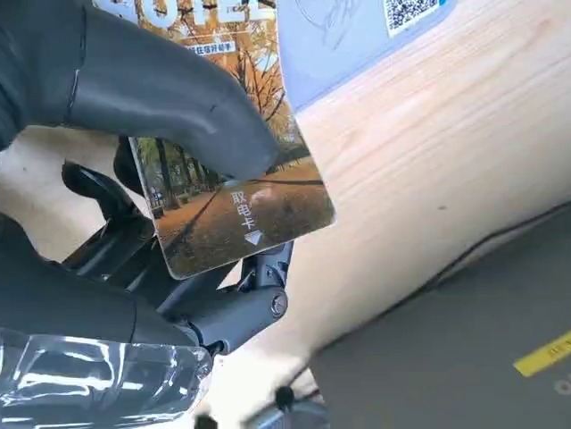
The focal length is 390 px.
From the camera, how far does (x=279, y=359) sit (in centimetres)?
38.3

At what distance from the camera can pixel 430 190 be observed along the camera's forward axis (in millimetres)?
305

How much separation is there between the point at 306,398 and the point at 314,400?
0.017 metres

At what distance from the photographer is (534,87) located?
0.271 meters

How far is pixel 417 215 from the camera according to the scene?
1.054 feet

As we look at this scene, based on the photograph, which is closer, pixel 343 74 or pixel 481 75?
pixel 343 74

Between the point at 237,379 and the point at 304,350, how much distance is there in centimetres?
7.3

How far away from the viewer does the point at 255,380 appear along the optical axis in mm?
391

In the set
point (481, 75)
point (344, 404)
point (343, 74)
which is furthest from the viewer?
point (344, 404)

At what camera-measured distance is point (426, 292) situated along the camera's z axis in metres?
0.399

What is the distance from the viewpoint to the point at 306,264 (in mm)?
305

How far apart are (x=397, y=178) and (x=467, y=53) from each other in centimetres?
8.8

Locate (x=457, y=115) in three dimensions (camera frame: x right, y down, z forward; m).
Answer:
(0.111, -0.064, 0.259)

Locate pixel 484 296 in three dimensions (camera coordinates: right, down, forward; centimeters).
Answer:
(18.3, 7.6, 36.8)

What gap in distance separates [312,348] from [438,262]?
0.497ft

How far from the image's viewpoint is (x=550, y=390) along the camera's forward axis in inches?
11.13

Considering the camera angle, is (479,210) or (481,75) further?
(479,210)

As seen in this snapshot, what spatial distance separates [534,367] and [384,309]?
0.449 ft

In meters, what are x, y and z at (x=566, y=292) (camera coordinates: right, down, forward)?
(0.235, 0.066, 0.338)

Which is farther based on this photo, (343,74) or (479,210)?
(479,210)

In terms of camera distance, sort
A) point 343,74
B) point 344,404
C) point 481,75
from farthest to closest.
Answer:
1. point 344,404
2. point 481,75
3. point 343,74

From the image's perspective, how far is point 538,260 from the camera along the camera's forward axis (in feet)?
1.228

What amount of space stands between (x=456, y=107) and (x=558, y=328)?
7.89 inches
